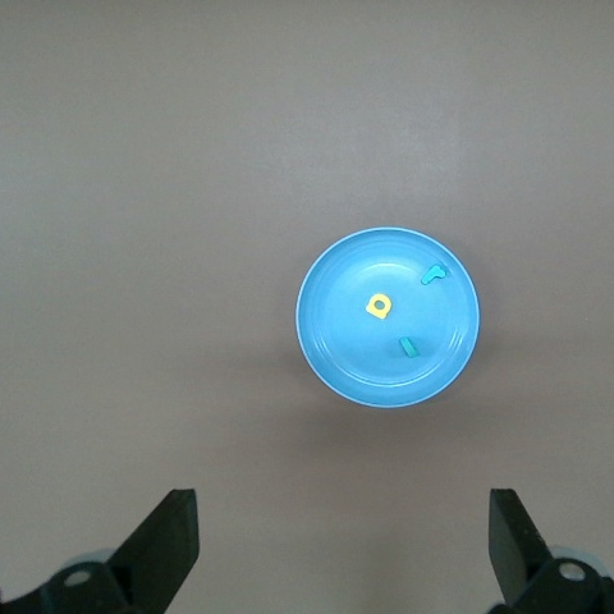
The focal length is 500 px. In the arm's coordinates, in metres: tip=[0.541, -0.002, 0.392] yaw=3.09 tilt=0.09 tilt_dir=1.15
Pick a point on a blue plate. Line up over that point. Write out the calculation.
Blue plate: pixel (388, 314)
Spot straight below the gripper: (378, 307)
Offset right in the image ≈ 0.010 m
Offset up in the image ≈ -0.007 m
Image right, in the arm's axes = (cos(yaw), sin(yaw)) = (cos(3.09), sin(3.09)) = (-0.999, 0.052)
Image up, in the arm's axes = (-sin(yaw), cos(yaw)) = (-0.052, -0.999)
Move = offset right × image right + offset up × image up = 0.010 × (-0.999, 0.052) + (-0.007) × (-0.052, -0.999) = (-0.010, 0.008) m
New position = tip + move = (0.541, -0.002) + (-0.010, 0.008) = (0.531, 0.006) m
Length of the move = √((-0.010)² + 0.008²) = 0.013 m
Lined up to begin with (within 0.02 m)? 0.013 < 0.02, so yes
